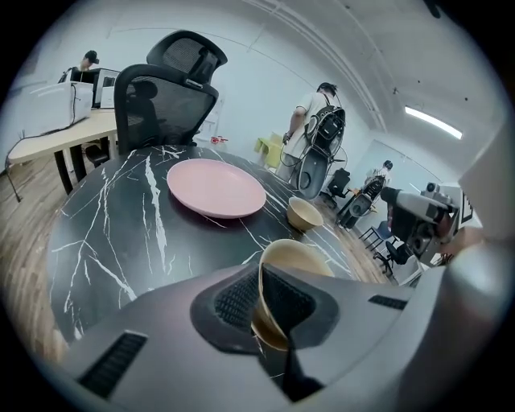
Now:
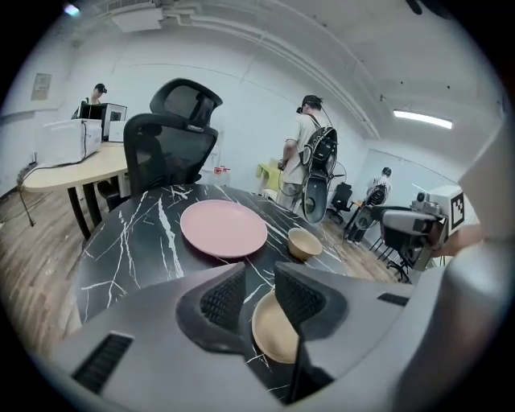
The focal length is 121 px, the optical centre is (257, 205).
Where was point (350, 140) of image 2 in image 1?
[356, 127]
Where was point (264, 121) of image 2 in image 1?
[269, 93]
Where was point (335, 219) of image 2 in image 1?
[330, 203]
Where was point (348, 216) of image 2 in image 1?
[342, 203]
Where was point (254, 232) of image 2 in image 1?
[251, 195]
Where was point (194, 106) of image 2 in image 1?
[195, 61]
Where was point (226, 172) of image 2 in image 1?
[223, 143]
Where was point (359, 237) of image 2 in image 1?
[350, 224]
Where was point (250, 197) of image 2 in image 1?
[248, 165]
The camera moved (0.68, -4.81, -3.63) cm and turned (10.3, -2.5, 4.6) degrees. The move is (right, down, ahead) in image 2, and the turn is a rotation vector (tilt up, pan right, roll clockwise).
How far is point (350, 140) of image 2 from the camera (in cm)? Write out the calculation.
Match in image 1: (356, 127)
Lens distortion: too large to triangulate
Depth by eye ≈ 272.2 cm
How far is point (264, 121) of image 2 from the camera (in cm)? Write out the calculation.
Match in image 1: (269, 93)
Lens distortion: too large to triangulate
Depth by eye ≈ 198.6 cm
